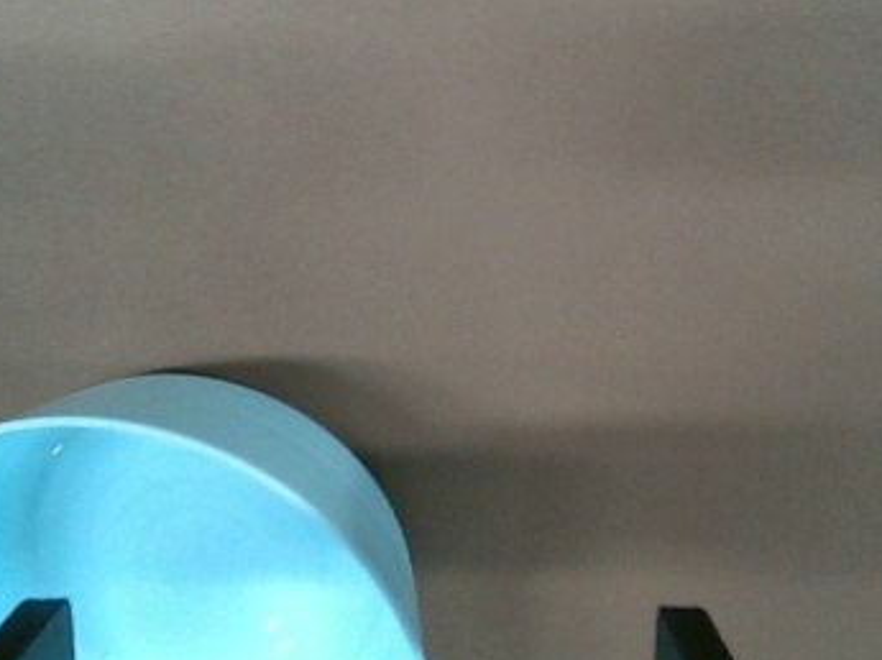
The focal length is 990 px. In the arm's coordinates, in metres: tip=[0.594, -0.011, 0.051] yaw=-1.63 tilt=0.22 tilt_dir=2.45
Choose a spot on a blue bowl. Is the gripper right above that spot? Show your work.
Blue bowl: pixel (223, 551)
Where the gripper would land: (386, 581)
Offset right in the picture ~ -0.045 m
Offset up in the picture ~ -0.022 m (measured parallel to the ground, though from here the point appears above the landing spot)
Picture right, in the arm's axes = (cos(yaw), sin(yaw)) = (cos(-1.63), sin(-1.63)) = (-0.059, -0.998)
Picture up, in the arm's axes = (-sin(yaw), cos(yaw)) = (0.998, -0.059)
Move = offset right * picture right + offset up * picture up = -0.045 * (-0.059, -0.998) + (-0.022) * (0.998, -0.059) = (-0.019, 0.046) m
Goal = tip + move = (0.594, -0.011) + (-0.019, 0.046) = (0.575, 0.035) m
Distance to move = sqrt((-0.019)**2 + 0.046**2) = 0.050 m
Lined up (within 0.02 m)? 0.050 >= 0.02, so no
